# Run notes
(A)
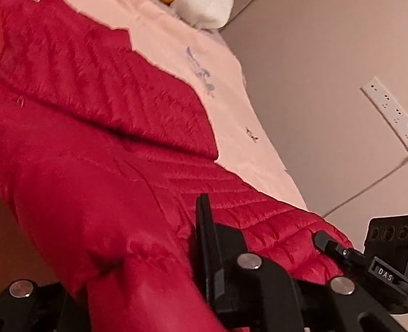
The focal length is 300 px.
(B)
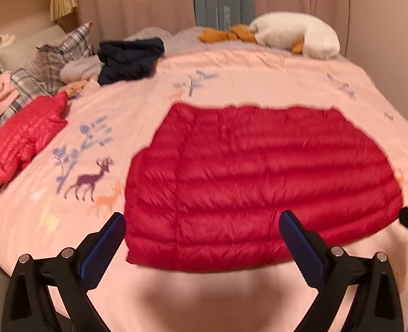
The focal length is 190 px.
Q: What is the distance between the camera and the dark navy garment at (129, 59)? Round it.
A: Around 61cm.
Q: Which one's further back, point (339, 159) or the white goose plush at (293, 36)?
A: The white goose plush at (293, 36).
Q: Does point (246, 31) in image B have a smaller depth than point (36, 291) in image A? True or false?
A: False.
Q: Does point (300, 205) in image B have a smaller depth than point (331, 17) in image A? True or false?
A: True.
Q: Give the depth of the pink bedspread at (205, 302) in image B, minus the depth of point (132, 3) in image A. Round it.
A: -55cm.
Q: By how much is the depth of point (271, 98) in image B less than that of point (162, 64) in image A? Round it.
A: 20cm.
